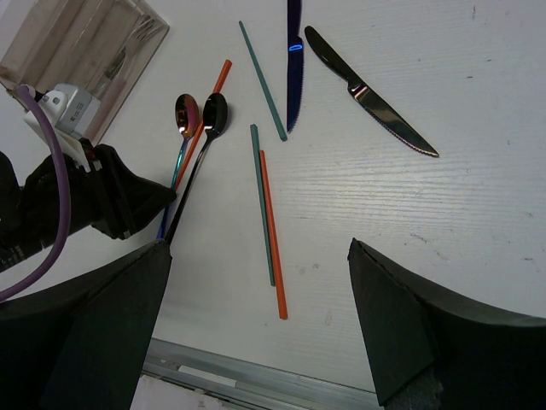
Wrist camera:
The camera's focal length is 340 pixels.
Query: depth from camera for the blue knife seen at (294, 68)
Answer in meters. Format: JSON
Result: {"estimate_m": 0.386}
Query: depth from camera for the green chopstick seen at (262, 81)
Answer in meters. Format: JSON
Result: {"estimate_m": 0.404}
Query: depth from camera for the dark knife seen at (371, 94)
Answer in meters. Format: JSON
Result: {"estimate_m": 0.341}
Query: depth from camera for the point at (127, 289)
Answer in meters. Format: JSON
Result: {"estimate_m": 0.106}
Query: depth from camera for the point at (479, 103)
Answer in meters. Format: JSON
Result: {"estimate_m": 0.303}
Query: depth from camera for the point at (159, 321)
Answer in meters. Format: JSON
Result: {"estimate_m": 0.406}
